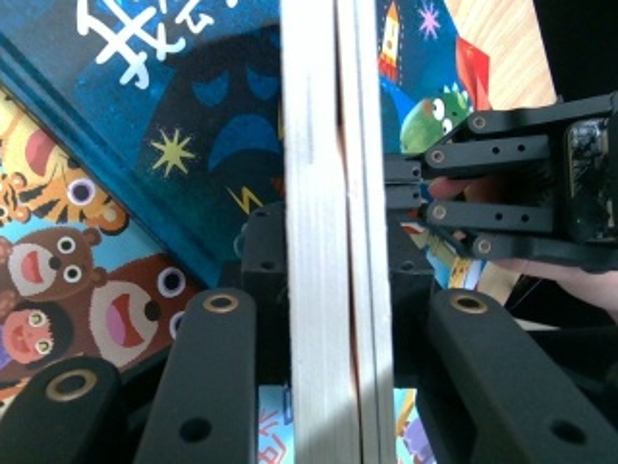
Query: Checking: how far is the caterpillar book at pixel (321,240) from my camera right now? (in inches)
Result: The caterpillar book at pixel (321,240) sits about 2.8in away.
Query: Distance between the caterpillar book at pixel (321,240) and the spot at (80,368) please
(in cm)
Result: I'd say 4.2cm.
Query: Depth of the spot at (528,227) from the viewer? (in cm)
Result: About 17.5cm from the camera.
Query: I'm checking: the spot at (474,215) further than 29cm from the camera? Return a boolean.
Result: false
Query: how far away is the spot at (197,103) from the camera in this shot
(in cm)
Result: I'd say 15.5cm.
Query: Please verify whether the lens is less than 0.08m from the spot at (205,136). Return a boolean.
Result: false
